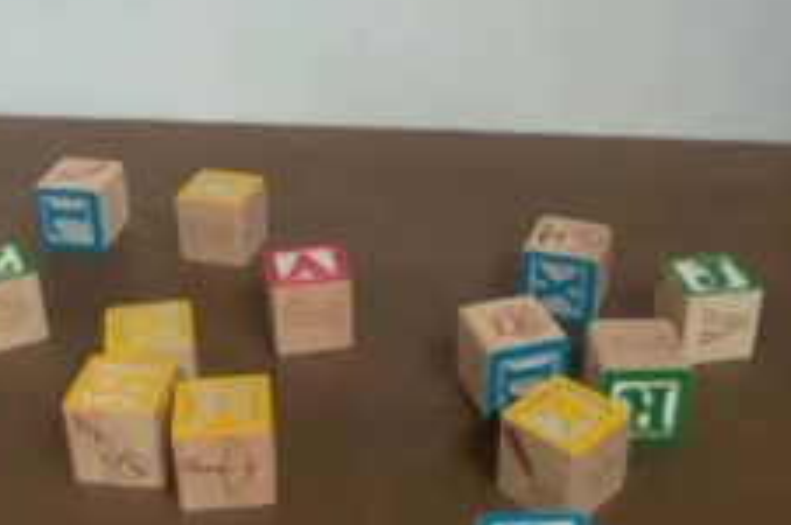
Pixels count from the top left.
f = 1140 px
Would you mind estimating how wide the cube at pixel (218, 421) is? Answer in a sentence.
In reality, the cube at pixel (218, 421) is 3.0cm wide.
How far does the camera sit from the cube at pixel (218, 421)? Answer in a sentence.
The cube at pixel (218, 421) lies at roughly 35.5cm from the camera.
